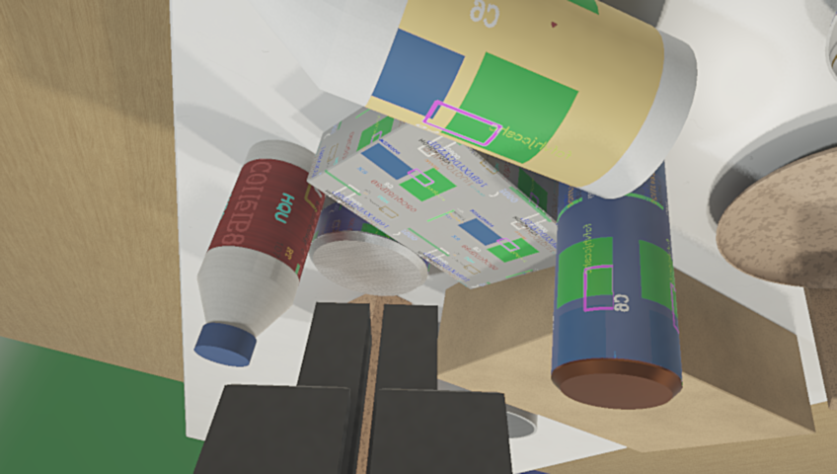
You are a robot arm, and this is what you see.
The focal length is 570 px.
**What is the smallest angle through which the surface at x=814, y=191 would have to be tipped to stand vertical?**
90°.

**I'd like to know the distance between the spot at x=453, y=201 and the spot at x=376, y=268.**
10.5cm.

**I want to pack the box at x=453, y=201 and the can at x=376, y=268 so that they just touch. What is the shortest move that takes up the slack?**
0.8cm.

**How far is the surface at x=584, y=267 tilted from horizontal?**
90°.

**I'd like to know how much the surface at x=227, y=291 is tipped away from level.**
60°.

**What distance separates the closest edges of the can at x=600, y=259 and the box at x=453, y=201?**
0.5cm.

